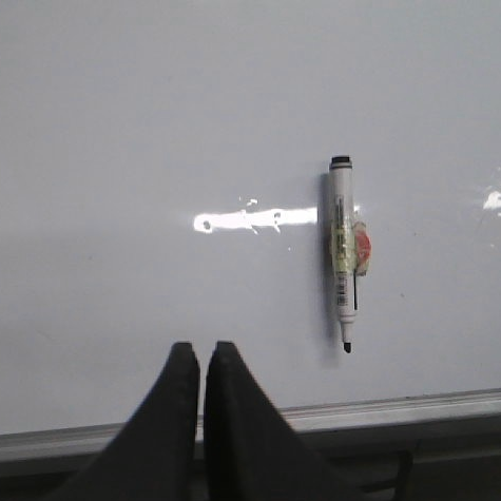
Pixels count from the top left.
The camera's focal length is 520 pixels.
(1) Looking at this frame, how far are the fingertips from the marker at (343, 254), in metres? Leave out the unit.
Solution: 0.257
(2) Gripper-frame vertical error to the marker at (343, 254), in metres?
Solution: down: 0.067
